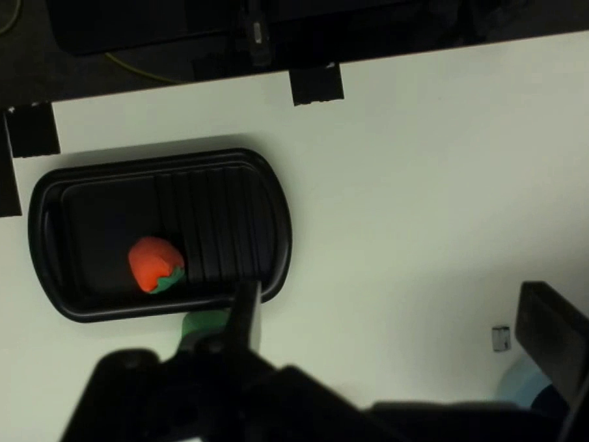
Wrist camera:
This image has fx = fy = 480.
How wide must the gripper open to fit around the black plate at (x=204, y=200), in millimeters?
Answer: ~153 mm.
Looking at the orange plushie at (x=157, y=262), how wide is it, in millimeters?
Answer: ~46 mm.
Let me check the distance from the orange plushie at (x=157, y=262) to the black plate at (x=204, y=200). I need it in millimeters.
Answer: ~77 mm.
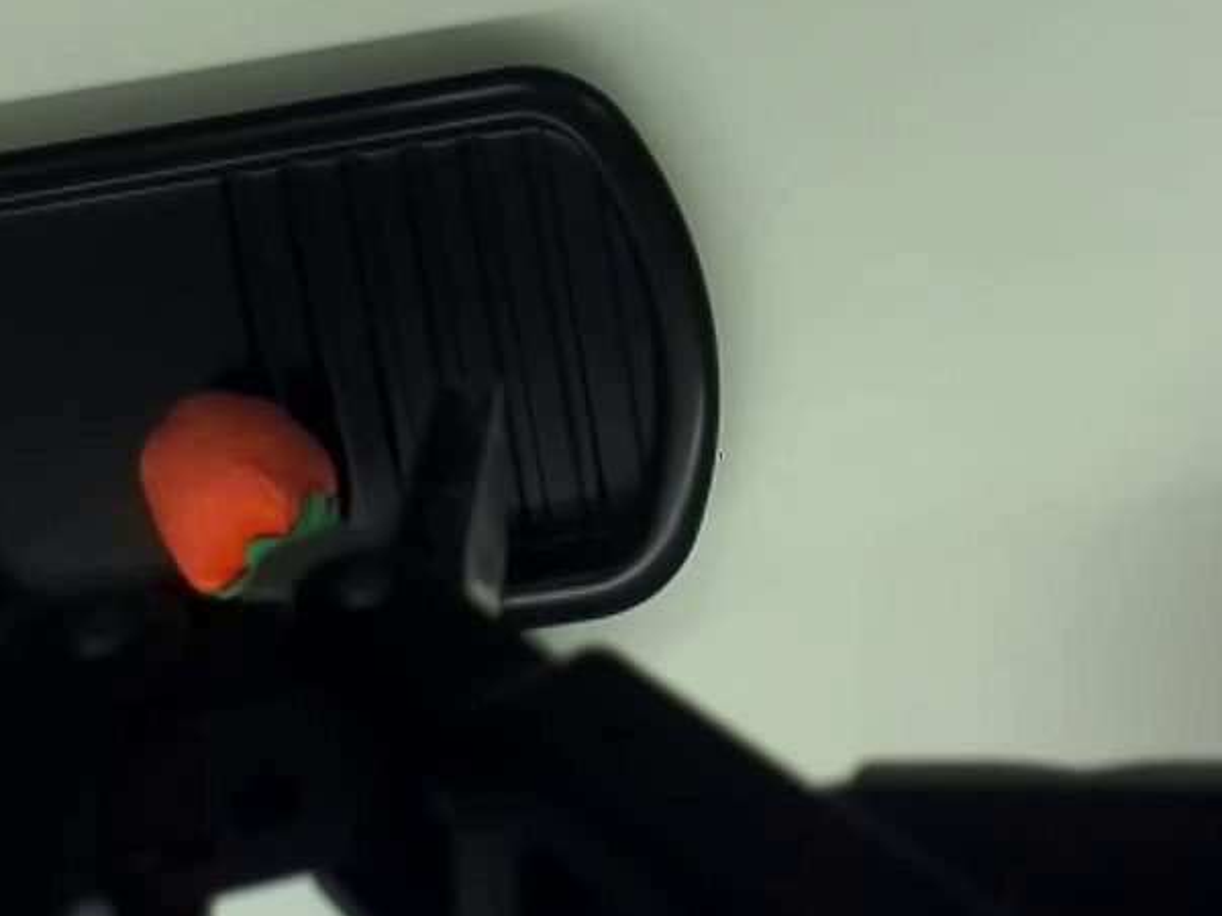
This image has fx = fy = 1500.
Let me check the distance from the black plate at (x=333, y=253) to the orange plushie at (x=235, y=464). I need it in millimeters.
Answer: ~66 mm.
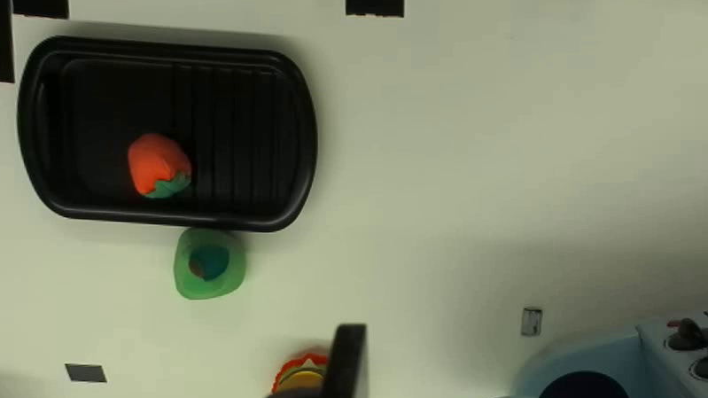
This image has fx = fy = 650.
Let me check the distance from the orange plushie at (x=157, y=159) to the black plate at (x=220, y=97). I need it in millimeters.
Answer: ~77 mm.
